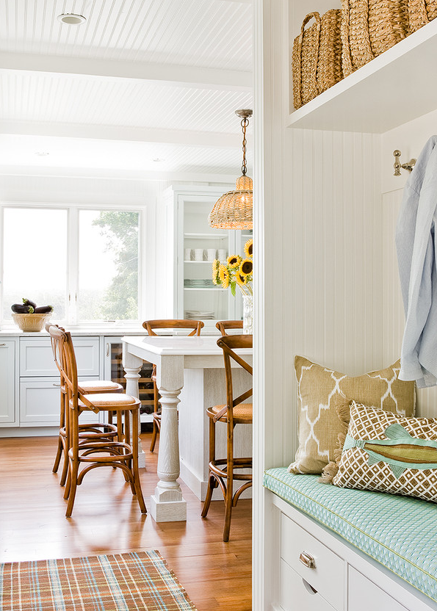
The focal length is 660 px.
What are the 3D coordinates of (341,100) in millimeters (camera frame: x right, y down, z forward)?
(373, -625, 2043)

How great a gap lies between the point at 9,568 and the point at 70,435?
1.07 meters

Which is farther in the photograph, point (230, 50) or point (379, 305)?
point (230, 50)

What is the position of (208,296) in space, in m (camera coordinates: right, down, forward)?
(-0.09, -0.09, 6.42)

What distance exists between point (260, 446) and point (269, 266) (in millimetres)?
640

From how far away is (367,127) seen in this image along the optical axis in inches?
93.3

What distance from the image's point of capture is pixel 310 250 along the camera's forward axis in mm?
2377

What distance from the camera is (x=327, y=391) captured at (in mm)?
2198

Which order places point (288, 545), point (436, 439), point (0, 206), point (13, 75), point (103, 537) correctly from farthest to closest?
1. point (0, 206)
2. point (13, 75)
3. point (103, 537)
4. point (288, 545)
5. point (436, 439)

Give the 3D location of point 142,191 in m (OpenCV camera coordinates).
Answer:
(-0.78, -1.16, 6.76)

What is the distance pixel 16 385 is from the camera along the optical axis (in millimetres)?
5805

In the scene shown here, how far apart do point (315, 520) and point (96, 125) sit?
12.8 ft

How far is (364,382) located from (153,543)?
149 centimetres

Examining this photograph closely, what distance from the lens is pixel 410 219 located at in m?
2.02

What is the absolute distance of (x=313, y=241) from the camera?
2.38 meters

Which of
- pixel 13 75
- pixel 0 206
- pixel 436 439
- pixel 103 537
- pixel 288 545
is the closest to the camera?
pixel 436 439

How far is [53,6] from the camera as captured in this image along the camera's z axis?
3.14m

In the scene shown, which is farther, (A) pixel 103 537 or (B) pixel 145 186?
(B) pixel 145 186

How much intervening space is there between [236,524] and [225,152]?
3.33 m

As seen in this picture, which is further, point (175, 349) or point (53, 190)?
point (53, 190)

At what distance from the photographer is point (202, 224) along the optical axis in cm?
648

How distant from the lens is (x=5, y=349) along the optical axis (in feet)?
19.0

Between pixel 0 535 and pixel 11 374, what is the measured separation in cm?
275
